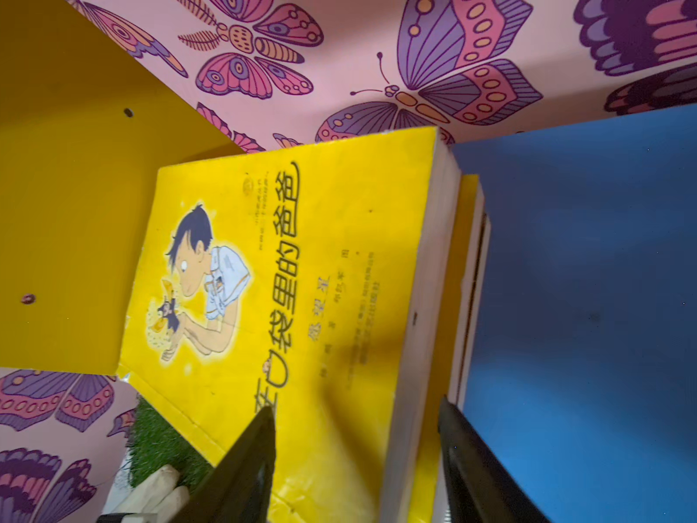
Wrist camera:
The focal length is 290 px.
1. distance pixel 279,438 and the yellow book at 307,271
2.5 inches
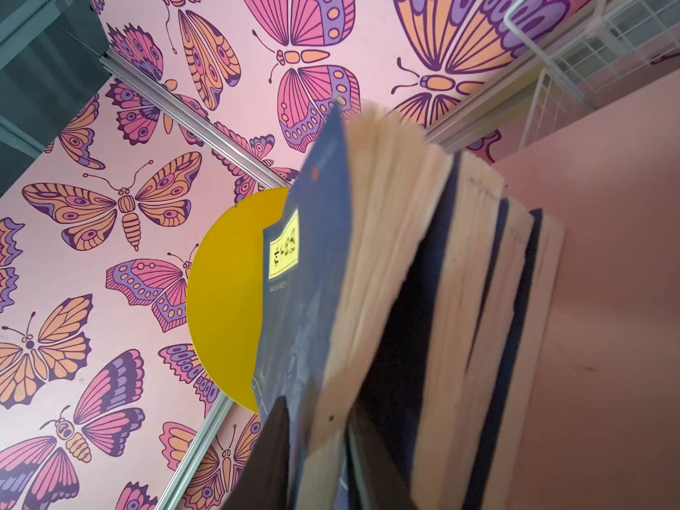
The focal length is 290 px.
2. distance pixel 62,334 and pixel 653,33
32.1 inches
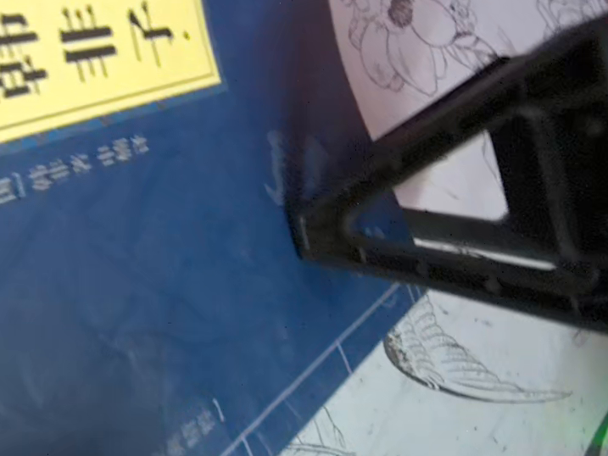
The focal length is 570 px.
3. distance the top navy book at 65,271 and pixel 323,164
4.3 inches
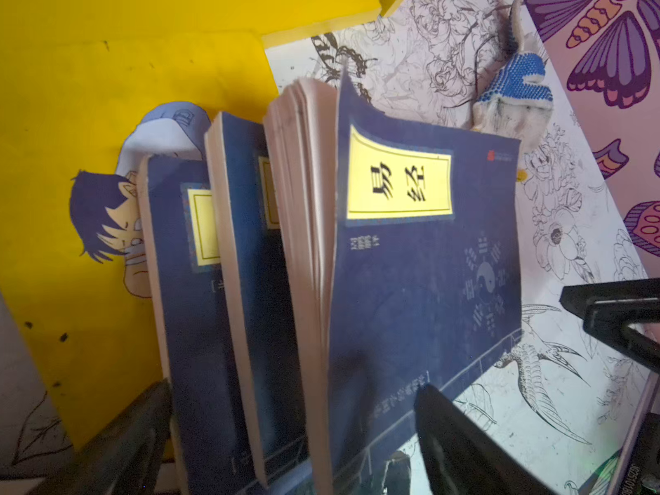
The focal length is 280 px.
4. distance the yellow cartoon-boy cover at 82,214 and pixel 67,306
1.4 inches
